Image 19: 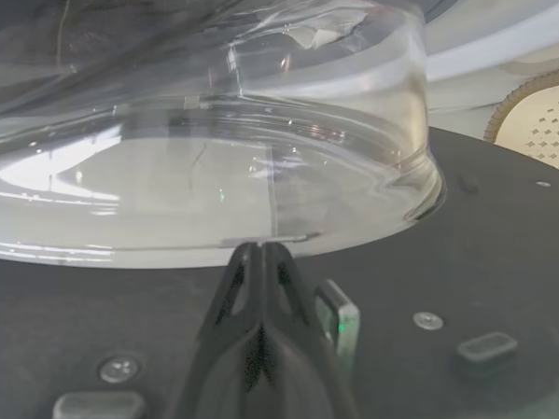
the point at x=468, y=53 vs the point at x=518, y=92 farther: The point at x=518, y=92.
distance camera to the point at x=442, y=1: 272 millimetres.
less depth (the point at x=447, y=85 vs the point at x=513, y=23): The point at x=513, y=23.
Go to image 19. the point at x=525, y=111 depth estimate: 420 millimetres.
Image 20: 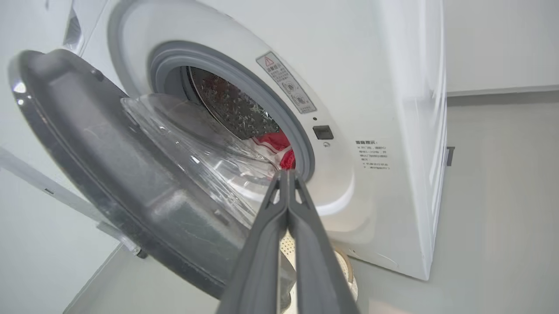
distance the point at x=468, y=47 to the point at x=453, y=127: 255 millimetres.
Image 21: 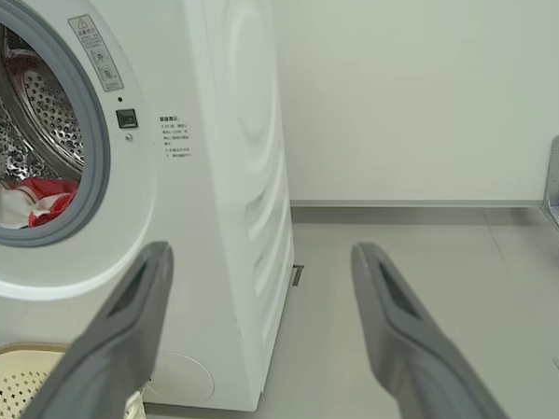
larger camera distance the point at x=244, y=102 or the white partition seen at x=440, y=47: The white partition seen at x=440, y=47.
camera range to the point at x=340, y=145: 1123 millimetres.
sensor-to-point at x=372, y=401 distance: 712 millimetres.
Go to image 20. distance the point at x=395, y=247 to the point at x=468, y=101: 736 millimetres.
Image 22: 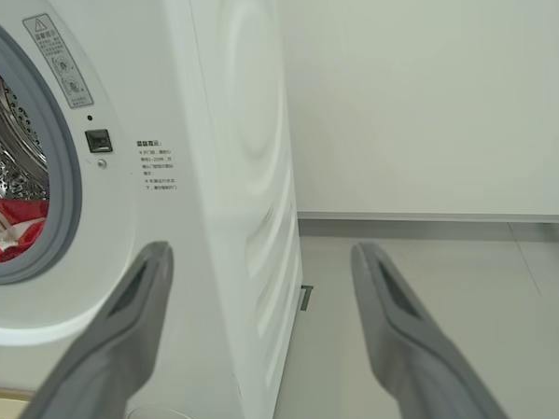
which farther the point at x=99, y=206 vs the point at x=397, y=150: The point at x=397, y=150.
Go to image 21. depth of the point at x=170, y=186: 521 millimetres.
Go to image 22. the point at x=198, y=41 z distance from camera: 391 millimetres.
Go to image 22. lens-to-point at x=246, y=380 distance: 528 millimetres.
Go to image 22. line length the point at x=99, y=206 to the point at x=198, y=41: 183 millimetres.
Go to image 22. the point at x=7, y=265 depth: 500 millimetres.
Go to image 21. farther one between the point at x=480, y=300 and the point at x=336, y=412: The point at x=480, y=300.
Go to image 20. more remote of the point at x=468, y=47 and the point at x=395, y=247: The point at x=468, y=47.
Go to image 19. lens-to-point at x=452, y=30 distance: 316 millimetres.
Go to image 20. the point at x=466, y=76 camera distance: 656 millimetres.
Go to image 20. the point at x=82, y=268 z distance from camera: 1009 millimetres.
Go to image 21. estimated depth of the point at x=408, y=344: 89 millimetres.
